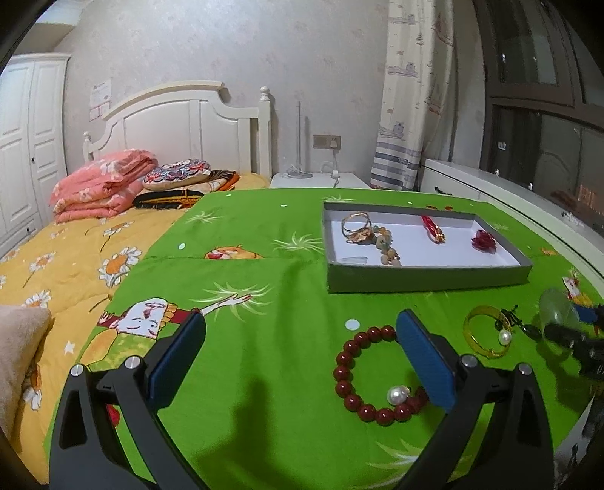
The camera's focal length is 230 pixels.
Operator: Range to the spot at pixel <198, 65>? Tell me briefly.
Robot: 102.3 centimetres from the camera.
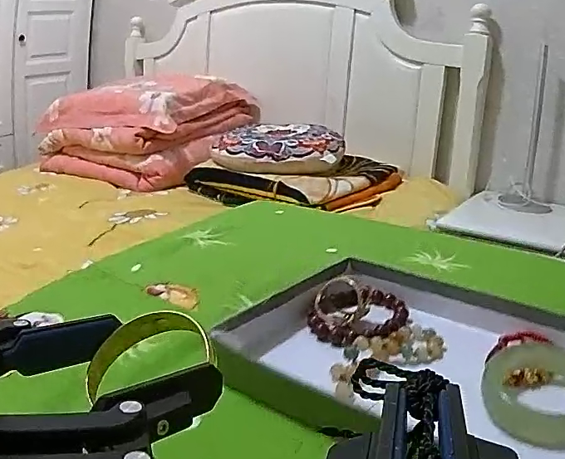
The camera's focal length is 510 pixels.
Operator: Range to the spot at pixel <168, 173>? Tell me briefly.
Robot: 147.4 centimetres from the camera.
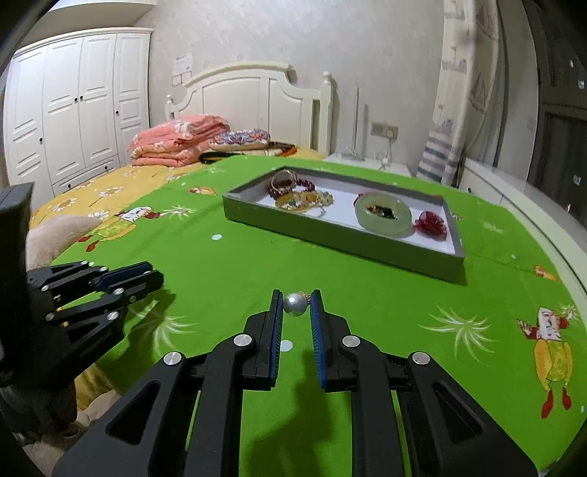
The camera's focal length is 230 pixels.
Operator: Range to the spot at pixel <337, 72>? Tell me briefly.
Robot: 112.3 centimetres from the camera.
